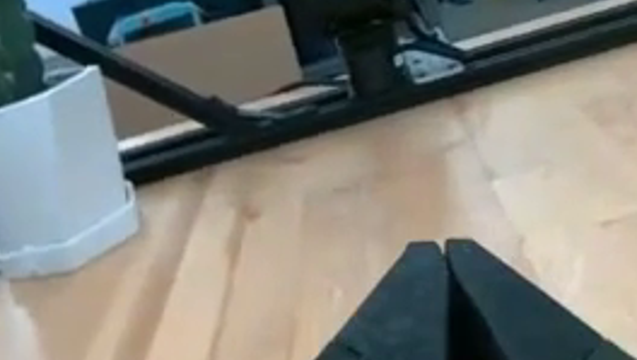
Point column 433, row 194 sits 22.0 inches from the camera.
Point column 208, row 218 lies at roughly 25.6 inches from the camera.
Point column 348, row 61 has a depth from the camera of 29.4 inches.
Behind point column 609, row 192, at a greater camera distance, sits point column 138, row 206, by 9.8 inches.
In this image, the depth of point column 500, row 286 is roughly 3.5 inches.
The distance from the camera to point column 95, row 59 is 29.3 inches.
